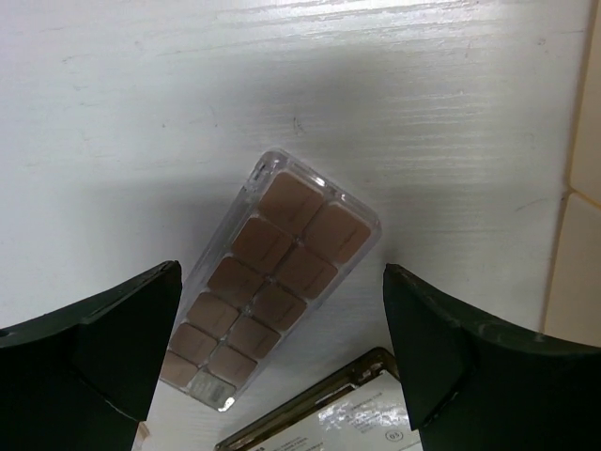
The palette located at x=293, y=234 — depth, in centimeters? Answer: 13.8 cm
How far left or right of the fingertips is the palette, in centimeters? Answer: 0.5 cm to the right
